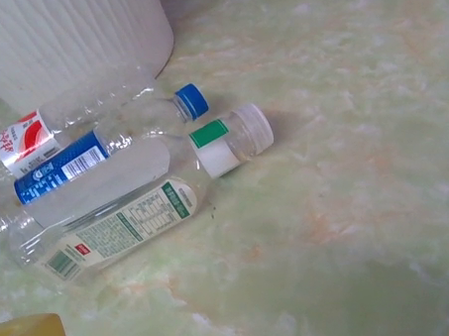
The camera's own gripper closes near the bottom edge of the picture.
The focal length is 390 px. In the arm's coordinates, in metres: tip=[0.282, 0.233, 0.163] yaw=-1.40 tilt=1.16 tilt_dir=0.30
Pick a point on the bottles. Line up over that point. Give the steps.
Bottles: pixel (108, 192)
Spot straight below the gripper: below the image
Error right in the image: about -0.132 m
Error up in the image: about 0.139 m
Image right, in the arm's axes = (cos(yaw), sin(yaw)) = (cos(-1.40), sin(-1.40)) = (0.170, -0.985)
Image up, in the arm's axes = (-sin(yaw), cos(yaw)) = (0.985, 0.170)
Move = error right * image right + error up * image up = -0.132 * (0.170, -0.985) + 0.139 * (0.985, 0.170) = (0.114, 0.154) m
New position = tip + move = (0.282, 0.233) + (0.114, 0.154) = (0.396, 0.387) m
Distance to move = sqrt(0.114^2 + 0.154^2) = 0.192 m
Lined up before the move (within 0.02 m)? 0.192 >= 0.02, so no
